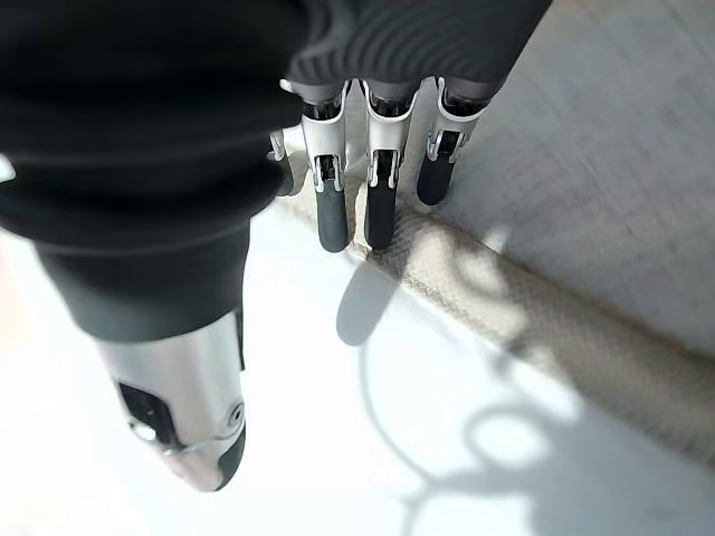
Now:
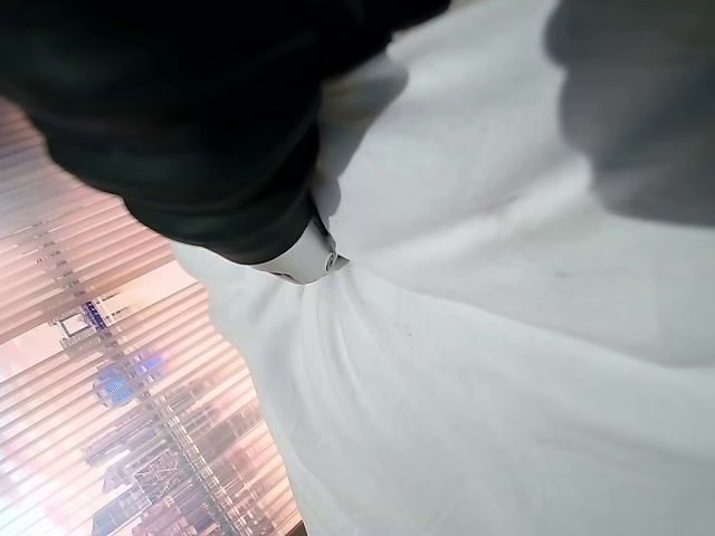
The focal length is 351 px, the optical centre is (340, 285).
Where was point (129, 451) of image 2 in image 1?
out of view
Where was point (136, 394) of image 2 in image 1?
out of view
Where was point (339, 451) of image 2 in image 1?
out of view
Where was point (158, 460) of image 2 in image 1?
out of view
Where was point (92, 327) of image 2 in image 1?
out of view
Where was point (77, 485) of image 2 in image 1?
out of view
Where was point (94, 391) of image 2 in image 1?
out of view
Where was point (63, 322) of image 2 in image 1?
out of view
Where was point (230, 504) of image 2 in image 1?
out of view
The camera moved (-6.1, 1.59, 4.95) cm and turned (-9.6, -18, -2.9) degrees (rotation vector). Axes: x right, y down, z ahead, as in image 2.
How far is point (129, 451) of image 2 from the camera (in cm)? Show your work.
In image 1: out of view, so can't triangulate
Depth ≈ 101.5 cm
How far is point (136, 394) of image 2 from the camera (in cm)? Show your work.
In image 1: out of view, so can't triangulate
Depth ≈ 107.2 cm
